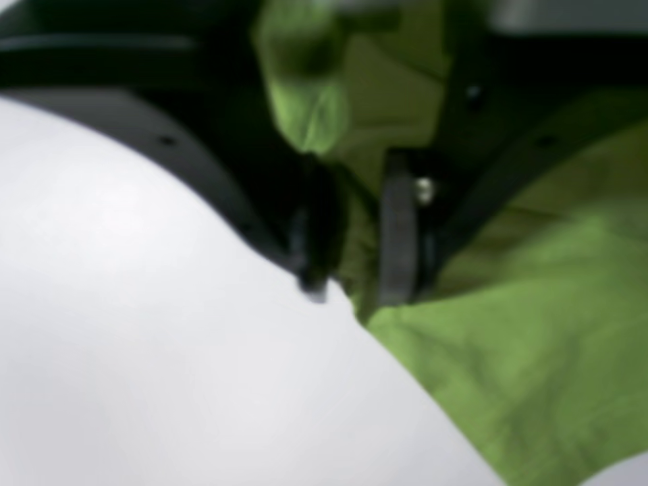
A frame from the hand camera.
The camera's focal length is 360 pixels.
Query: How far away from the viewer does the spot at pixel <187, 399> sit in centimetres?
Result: 11.5 centimetres, roughly.
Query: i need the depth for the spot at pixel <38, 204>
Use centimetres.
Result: 11.9 centimetres or so.
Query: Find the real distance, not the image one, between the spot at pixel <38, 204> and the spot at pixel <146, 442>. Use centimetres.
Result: Somewhere around 8.0 centimetres.
